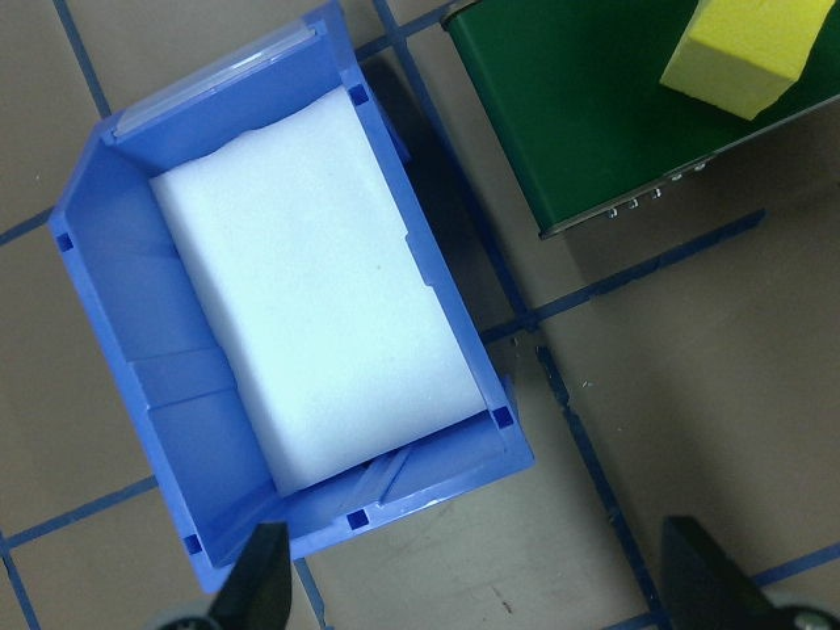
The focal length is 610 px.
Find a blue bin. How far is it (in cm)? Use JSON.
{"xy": [171, 368], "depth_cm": 38.5}
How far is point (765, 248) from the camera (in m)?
0.43
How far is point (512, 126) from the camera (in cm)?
38.2
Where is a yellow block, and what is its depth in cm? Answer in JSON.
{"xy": [742, 51], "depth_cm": 31.2}
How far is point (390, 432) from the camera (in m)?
0.44
